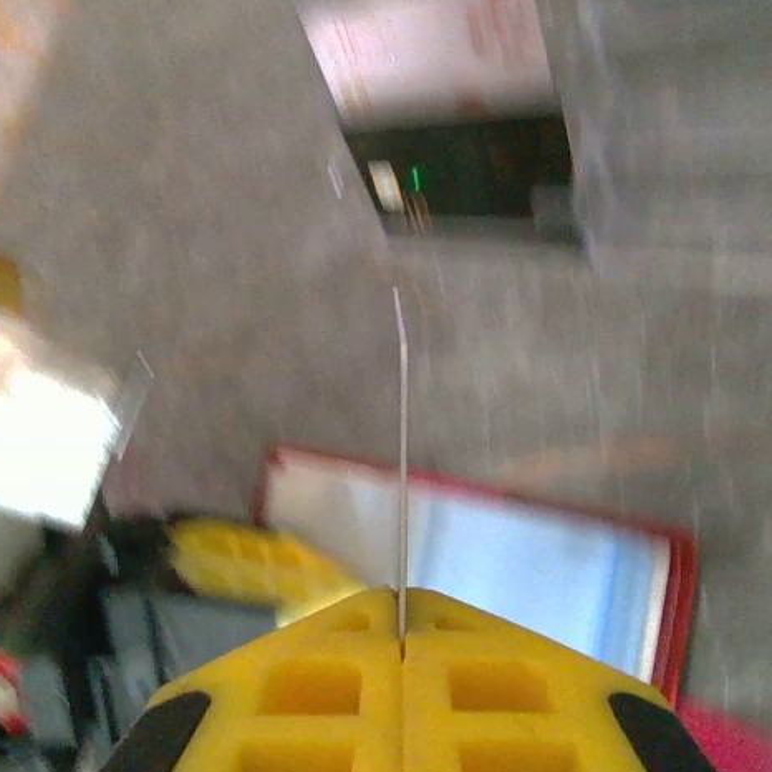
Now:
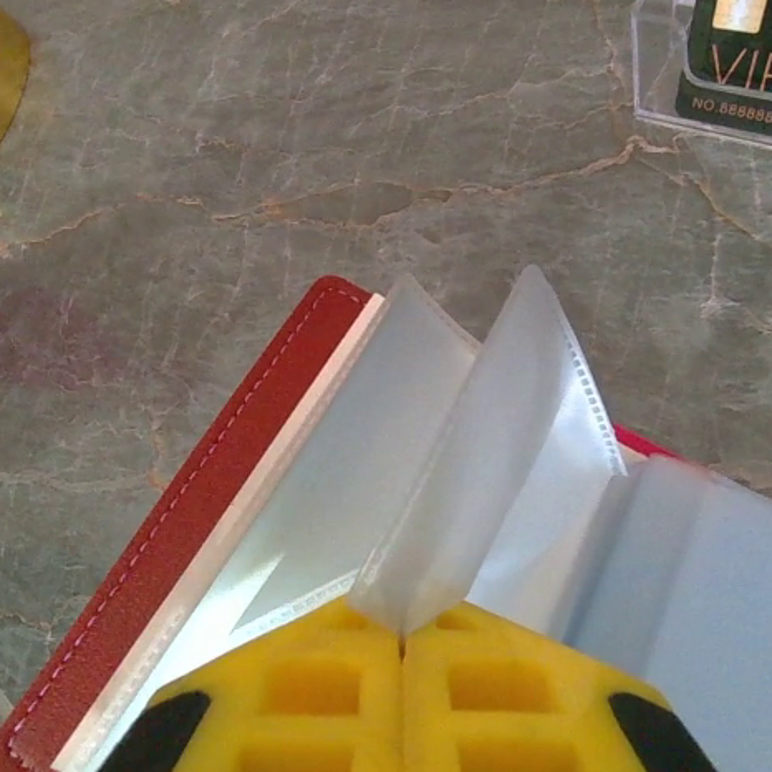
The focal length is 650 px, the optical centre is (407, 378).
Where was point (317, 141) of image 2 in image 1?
[201, 310]
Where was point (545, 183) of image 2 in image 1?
[331, 308]
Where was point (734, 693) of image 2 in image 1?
hidden
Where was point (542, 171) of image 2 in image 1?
[328, 300]
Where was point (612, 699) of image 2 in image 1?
on the gripper
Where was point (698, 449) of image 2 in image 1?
[429, 467]
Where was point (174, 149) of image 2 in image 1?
[119, 335]
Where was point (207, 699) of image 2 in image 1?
on the gripper
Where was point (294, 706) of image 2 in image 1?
on the gripper
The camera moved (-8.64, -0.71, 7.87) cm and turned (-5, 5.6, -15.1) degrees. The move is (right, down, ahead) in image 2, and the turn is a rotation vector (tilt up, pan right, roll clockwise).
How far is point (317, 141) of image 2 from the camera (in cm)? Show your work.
In image 1: (201, 310)
Lens distortion: small
With the camera's turn undone = (201, 310) rotated by (5, -5.6, 15.1) degrees = (159, 186)
Parallax in x = 159 - 317 = -158 px
Pixels from centre = 159 - 407 = -248 px
Depth = (focal length * move right - pixels from centre * move ahead) / parallax = (650 * (-8.64) - (-248) * 7.87) / (-158) = (-5616 - (-1951.76)) / (-158) = -3664.24 / (-158) = 23.2 cm
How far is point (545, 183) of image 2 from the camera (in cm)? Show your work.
In image 1: (331, 308)
Lens distortion: small
With the camera's turn undone = (331, 308) rotated by (5, -5.6, 15.1) degrees = (294, 223)
Parallax in x = 294 - 545 = -251 px
Pixels from centre = 294 - 407 = -113 px
Depth = (focal length * move right - pixels from centre * move ahead) / parallax = (650 * (-8.64) - (-113) * 7.87) / (-251) = (-5616 - (-889.31)) / (-251) = -4726.69 / (-251) = 18.8 cm
